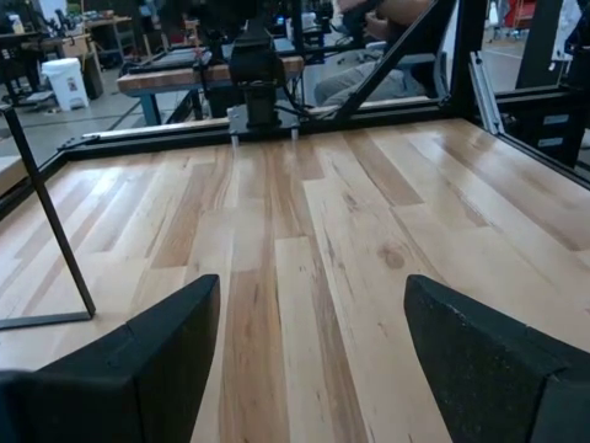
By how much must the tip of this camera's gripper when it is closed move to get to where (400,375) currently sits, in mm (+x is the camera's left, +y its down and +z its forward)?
(-63, 82, 154)

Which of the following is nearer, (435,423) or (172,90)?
(435,423)

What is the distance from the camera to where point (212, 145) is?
2.379 feet

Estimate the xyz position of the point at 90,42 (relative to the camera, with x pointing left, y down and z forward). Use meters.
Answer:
(2.230, -1.949, 4.245)

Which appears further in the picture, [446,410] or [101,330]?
[101,330]

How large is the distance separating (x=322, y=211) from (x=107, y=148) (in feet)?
1.55

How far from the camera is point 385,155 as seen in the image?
608mm

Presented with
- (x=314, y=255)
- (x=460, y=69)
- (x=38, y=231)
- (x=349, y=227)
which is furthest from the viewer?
(x=460, y=69)

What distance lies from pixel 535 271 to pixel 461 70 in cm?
48.3

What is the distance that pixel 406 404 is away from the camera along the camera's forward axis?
0.804ft

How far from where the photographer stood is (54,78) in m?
4.15

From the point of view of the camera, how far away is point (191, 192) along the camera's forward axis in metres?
0.55

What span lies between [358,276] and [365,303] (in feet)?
0.12

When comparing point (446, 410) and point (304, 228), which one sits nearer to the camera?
point (446, 410)

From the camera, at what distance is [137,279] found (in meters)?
0.38

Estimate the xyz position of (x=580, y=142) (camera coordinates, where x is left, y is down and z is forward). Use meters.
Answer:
(-0.544, -0.151, 0.771)

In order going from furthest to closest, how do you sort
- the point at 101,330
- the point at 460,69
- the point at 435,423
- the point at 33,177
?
the point at 460,69 → the point at 101,330 → the point at 33,177 → the point at 435,423

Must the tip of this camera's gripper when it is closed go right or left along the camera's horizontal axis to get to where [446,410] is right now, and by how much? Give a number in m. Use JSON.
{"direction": "right", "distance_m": 0.027}

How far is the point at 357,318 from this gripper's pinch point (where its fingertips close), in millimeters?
215

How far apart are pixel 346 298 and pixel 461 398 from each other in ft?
0.83

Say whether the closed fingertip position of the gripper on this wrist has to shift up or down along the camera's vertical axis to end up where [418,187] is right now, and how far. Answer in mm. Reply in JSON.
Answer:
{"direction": "up", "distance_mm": 62}

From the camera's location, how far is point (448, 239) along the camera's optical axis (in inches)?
15.73

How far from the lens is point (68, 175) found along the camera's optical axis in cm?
65.9

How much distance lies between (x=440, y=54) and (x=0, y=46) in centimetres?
465.3

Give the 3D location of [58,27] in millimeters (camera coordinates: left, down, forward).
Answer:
(2485, -2034, 4075)

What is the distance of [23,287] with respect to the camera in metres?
0.38

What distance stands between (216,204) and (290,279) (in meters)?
0.19
